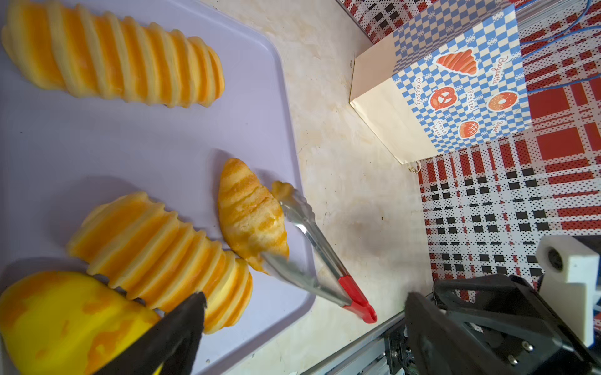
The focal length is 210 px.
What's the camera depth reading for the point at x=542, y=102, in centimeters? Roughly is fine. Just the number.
58
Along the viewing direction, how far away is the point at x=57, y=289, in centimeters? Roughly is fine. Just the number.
13
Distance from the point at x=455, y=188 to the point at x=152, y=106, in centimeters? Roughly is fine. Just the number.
82
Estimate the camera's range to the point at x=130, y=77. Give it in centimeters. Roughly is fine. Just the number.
17
